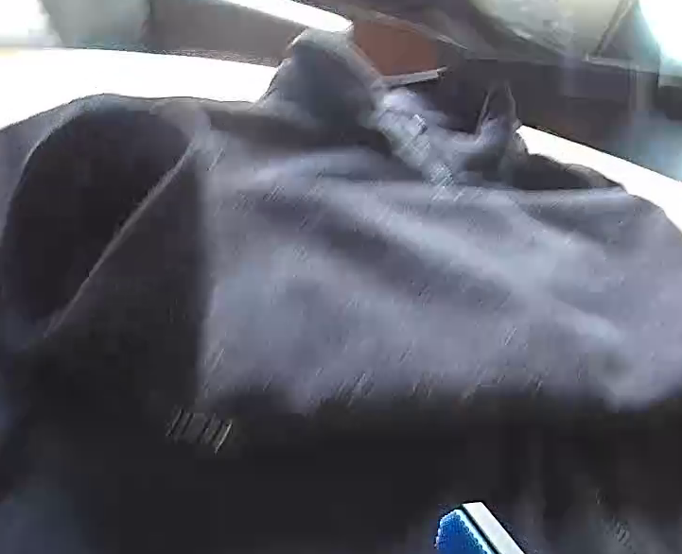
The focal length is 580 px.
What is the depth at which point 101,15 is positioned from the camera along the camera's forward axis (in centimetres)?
92.0

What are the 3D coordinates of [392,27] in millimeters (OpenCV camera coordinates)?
(154, -623, 1385)

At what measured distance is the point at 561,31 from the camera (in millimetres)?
1870

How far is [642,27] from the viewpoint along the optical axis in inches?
73.66

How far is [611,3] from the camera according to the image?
6.451ft

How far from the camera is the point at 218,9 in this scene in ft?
3.131

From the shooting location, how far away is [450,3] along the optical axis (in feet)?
5.147

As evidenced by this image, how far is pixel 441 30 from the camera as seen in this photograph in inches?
59.95

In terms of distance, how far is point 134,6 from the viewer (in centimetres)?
97.6

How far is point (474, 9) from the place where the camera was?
163.6 centimetres
